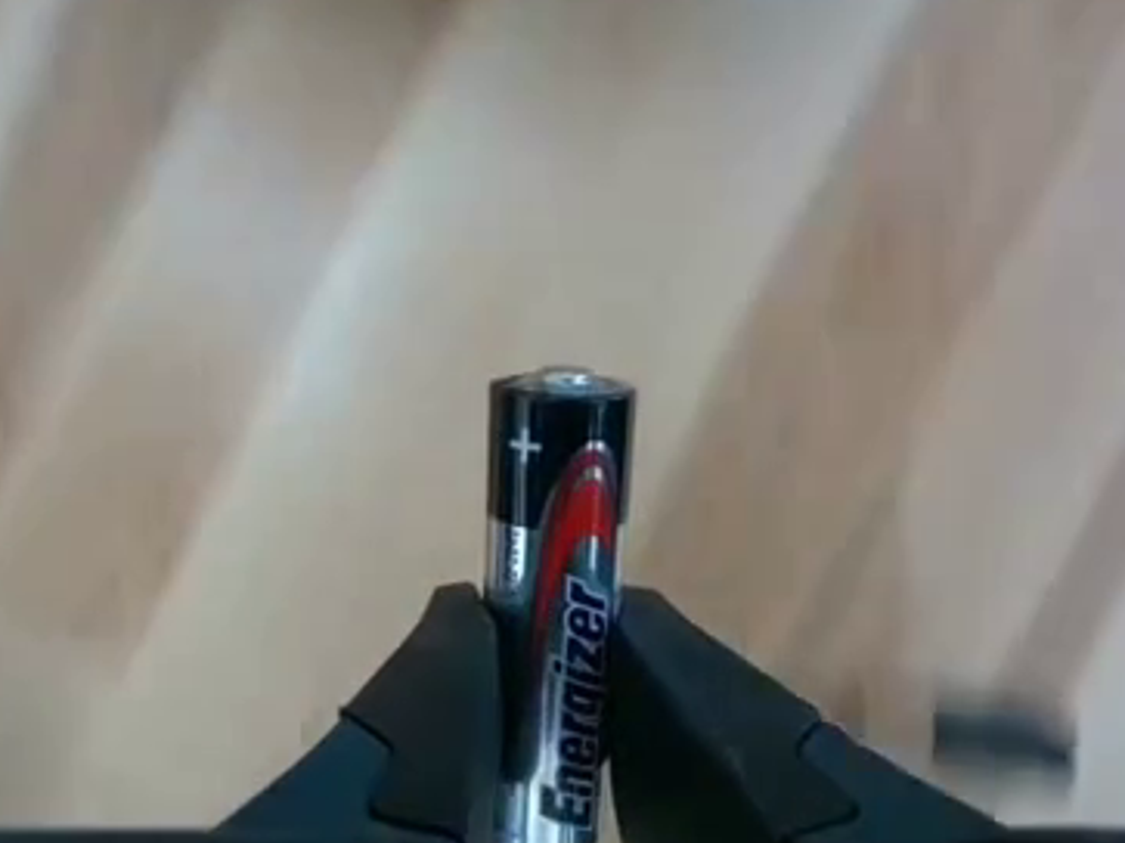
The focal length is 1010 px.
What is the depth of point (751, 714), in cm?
7.6
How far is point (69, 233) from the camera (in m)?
0.22
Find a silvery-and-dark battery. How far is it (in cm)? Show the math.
Pixel: (562, 410)
Edges: (496, 615), (614, 617)
Span in pixels = √((614 − 496)² + (617 − 615)²) = 118 px
Real span ≈ 1.1 cm
Distance from the camera = focal length × real span / span in pixels = 1010 × 1.1 / 118 = 9.4 cm
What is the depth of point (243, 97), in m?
0.21
